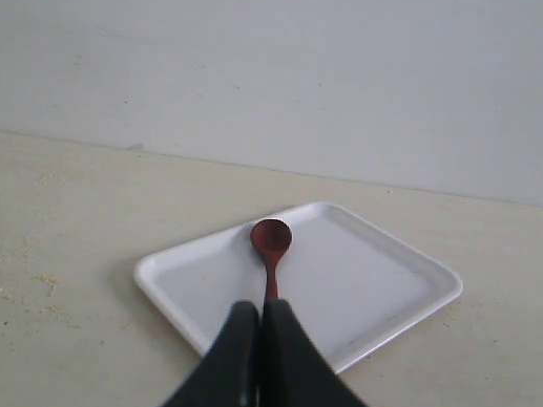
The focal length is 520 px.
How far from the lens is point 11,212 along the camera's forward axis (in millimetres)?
527

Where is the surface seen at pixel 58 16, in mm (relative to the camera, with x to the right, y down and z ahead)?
(-258, -227, 627)

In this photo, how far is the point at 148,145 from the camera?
0.700 m

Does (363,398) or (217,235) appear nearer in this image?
(363,398)

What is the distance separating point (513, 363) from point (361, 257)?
6.50 inches

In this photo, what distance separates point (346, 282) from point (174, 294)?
0.160 metres

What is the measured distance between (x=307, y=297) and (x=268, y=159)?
27.5cm

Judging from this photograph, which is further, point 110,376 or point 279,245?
point 279,245

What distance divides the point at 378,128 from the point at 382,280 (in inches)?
9.14

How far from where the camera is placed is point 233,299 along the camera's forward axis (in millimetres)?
444

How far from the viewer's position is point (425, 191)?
0.695 meters

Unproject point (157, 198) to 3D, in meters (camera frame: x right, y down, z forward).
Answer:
(-0.131, -0.005, 0.591)

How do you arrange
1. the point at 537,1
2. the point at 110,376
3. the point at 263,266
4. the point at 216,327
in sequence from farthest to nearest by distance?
the point at 537,1 → the point at 263,266 → the point at 216,327 → the point at 110,376

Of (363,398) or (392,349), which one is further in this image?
(392,349)

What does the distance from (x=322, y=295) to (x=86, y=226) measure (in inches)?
9.72

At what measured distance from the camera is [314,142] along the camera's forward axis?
0.674m

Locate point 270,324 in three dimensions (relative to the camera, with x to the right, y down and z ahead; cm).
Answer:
(0.0, 2.4, 10.2)

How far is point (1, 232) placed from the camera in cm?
49.6

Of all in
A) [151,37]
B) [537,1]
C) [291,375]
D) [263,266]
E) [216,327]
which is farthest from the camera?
[151,37]

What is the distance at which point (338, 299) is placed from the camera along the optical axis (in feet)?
1.524

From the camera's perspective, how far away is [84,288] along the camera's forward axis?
43.6 cm

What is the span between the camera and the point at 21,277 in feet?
1.443

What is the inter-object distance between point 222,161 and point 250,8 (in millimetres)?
201
